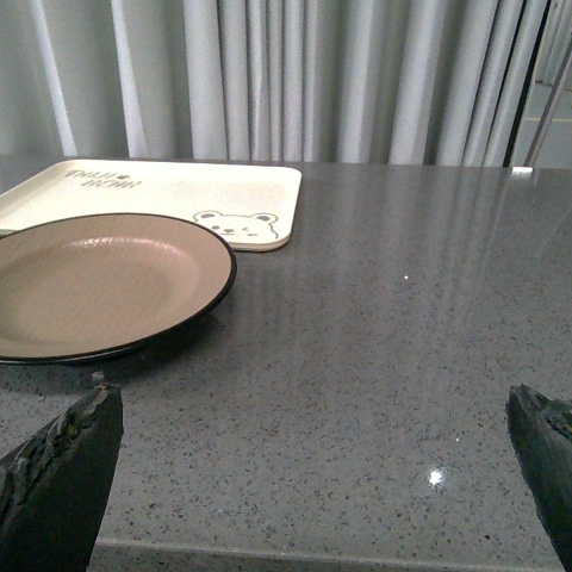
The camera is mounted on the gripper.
**what's the side-to-side gap from the fingers to the plate near <81, 288>
[mm] Just the number. Positive means left.**
160

**What's the forward offset of the plate near <81, 288> from the fingertips along the tool axis, in mm? Just the number.**
260

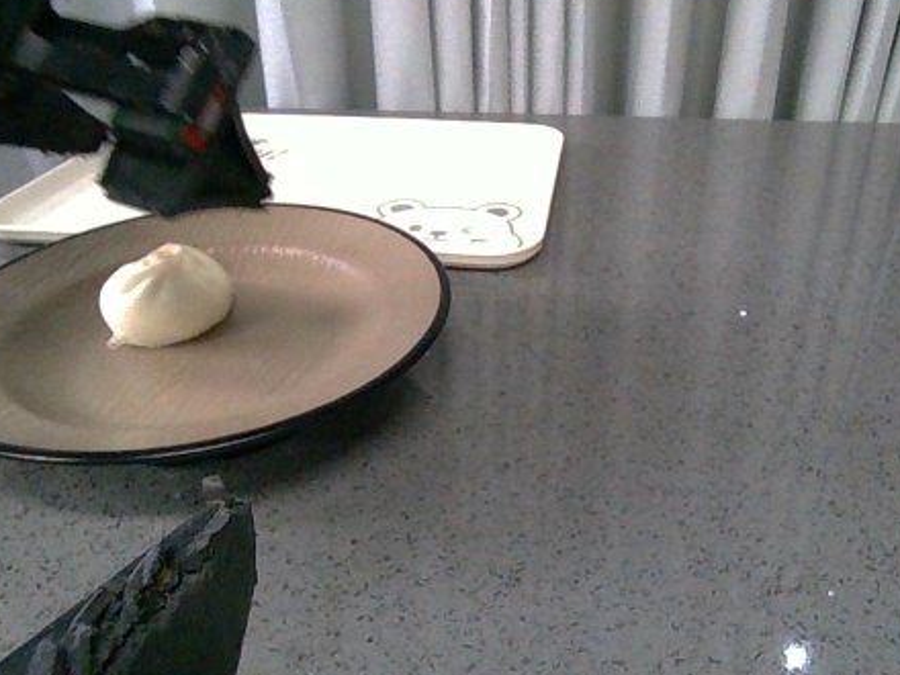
**what's the side-to-side gap from the fingers to the plate near <13, 371>
[mm] Just the number. Count left as positive.**
212

**What's the forward offset of the plate near <13, 371> from the fingertips along the tool axis, in mm? Just the number.**
208

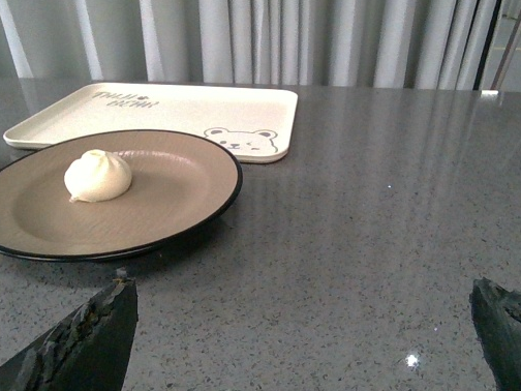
**what's the side-to-side gap from the fingers to the plate near <21, 215>
[mm] Just the number. Count left as positive.**
205

**What's the forward offset of the plate near <21, 215> from the fingertips along the tool axis, in mm? Just the number.**
205

